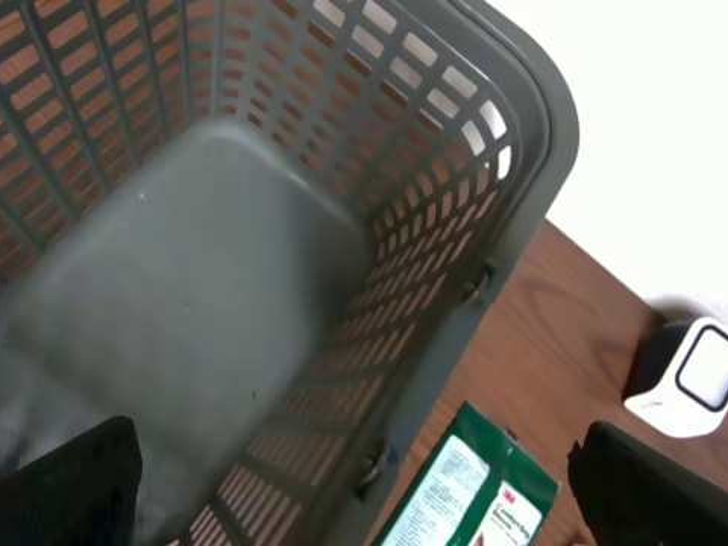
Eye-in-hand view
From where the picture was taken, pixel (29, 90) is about 288 mm away.
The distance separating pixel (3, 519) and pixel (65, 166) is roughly 361 mm.
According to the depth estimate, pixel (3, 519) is 60 mm from the camera.
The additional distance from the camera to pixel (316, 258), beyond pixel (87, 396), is 98 mm.
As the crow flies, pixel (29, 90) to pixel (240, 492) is 286 mm.
